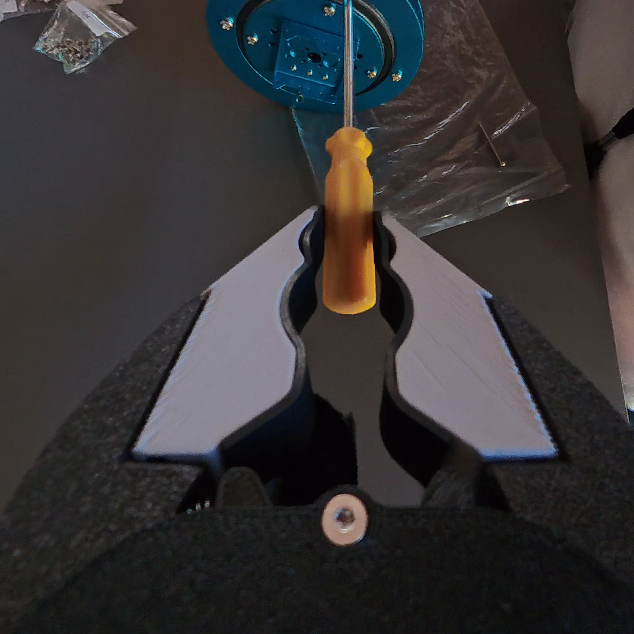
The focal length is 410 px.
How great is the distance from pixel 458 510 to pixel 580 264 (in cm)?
27.0

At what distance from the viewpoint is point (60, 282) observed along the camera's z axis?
0.841 feet

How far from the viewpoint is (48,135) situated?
268 millimetres

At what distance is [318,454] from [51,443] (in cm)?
18.7

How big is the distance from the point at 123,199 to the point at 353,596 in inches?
10.62

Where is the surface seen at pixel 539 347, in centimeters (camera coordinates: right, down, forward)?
(4.4, 0.5, 8.0)

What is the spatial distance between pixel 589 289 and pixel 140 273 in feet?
0.94

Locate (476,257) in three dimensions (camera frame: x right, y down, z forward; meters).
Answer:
(0.107, -0.042, 0.263)

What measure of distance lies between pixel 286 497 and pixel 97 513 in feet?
0.62

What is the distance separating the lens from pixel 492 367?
7.7 centimetres

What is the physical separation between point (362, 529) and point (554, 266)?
0.27 meters

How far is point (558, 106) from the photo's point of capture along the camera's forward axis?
278 millimetres

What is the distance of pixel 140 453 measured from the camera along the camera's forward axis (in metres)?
0.07

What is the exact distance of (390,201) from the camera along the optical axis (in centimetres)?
26.7

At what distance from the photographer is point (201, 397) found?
0.250ft

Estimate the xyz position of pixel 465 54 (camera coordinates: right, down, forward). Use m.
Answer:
(0.116, -0.205, 0.282)

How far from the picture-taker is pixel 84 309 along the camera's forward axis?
0.26m

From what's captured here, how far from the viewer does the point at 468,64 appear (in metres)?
0.28
